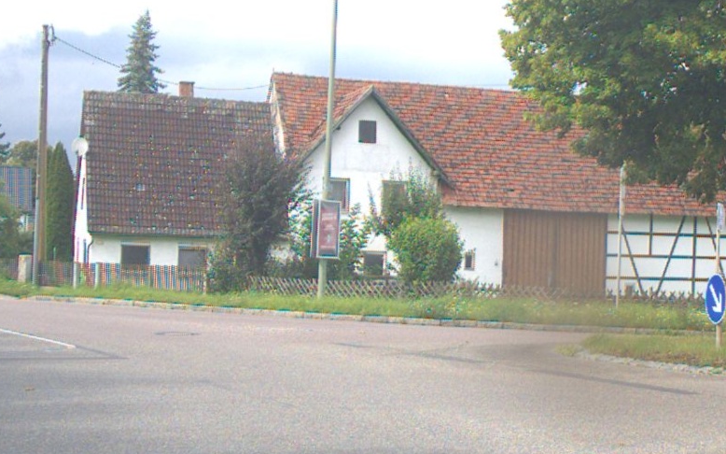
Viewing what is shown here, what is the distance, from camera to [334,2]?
33901mm

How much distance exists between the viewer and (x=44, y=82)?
49.7 metres

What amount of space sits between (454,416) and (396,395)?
5.54ft

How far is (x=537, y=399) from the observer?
14618 mm

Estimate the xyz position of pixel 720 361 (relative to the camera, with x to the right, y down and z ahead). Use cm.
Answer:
(433, 155, 1809)

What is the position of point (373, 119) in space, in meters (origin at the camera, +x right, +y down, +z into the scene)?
(0.40, -3.88, 57.10)

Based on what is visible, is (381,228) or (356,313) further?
(381,228)

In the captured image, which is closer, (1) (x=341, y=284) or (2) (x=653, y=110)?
(2) (x=653, y=110)

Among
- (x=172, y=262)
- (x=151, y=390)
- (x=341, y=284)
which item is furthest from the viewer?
(x=172, y=262)

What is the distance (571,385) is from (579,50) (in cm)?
502

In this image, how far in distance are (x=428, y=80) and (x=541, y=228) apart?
816 cm

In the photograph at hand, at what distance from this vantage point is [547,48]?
20950 mm

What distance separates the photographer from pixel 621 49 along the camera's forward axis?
19.3 m

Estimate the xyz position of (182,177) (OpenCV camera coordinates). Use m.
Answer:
(-6.78, -1.78, 56.77)

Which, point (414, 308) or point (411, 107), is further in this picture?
point (411, 107)

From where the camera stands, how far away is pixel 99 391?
14934 millimetres

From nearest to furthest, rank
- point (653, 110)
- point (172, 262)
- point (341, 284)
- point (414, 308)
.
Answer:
point (653, 110) < point (414, 308) < point (341, 284) < point (172, 262)

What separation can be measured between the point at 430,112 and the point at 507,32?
3963 cm

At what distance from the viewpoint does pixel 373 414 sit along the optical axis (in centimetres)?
1325

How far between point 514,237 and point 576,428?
1831 inches

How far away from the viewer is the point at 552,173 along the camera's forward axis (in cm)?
5976

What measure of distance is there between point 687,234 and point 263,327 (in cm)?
3678

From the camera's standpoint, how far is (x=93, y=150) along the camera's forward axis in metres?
56.7
